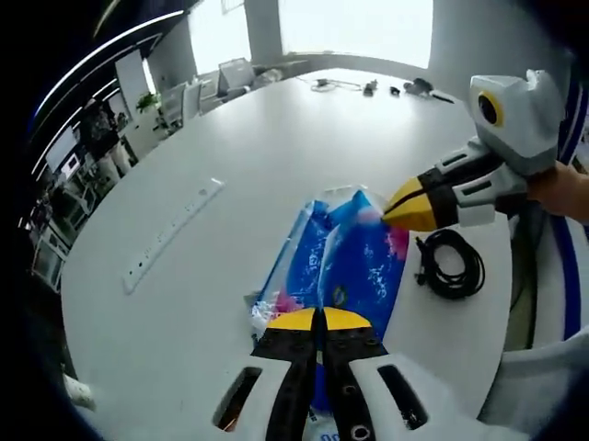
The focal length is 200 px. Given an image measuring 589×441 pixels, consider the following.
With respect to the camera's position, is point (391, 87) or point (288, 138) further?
point (391, 87)

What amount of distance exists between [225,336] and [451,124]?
35.52 inches

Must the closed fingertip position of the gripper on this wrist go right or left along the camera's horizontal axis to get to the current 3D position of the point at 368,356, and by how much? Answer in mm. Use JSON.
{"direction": "right", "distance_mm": 25}

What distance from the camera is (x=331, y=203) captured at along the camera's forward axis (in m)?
0.172

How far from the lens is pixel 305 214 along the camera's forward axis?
183 millimetres

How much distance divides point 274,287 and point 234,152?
1.333 ft

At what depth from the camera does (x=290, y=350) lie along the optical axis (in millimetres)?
71

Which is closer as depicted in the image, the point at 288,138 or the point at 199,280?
the point at 199,280

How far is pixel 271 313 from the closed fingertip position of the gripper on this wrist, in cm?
3.5

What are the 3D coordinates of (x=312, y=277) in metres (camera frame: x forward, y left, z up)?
(0.140, 0.001, -0.037)

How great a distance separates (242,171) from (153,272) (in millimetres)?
271

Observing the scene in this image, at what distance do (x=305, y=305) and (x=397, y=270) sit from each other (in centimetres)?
8.0

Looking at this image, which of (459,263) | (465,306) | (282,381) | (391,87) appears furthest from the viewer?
(391,87)

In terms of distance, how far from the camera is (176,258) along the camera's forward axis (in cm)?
26.2

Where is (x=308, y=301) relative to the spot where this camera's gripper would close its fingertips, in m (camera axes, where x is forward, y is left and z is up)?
(0.004, 0.001, -0.002)

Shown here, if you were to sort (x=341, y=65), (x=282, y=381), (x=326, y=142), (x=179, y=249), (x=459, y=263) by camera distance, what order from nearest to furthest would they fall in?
(x=282, y=381) → (x=459, y=263) → (x=179, y=249) → (x=326, y=142) → (x=341, y=65)

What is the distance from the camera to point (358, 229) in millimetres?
155

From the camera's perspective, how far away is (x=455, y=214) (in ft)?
0.383

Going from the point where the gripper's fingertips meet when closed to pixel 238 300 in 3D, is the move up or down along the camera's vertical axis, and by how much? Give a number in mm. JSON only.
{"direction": "down", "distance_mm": 43}

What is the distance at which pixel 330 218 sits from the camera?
165 mm

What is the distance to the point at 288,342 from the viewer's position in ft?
0.251

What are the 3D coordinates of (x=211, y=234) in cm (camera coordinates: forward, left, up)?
(28.7, 16.7, -1.3)

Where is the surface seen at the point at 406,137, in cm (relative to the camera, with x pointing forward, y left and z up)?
(44.6, -25.1, 24.3)

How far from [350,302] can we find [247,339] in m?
0.141

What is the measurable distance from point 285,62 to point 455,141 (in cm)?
196.2

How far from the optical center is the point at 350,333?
8.2 centimetres

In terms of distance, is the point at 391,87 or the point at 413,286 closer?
the point at 413,286
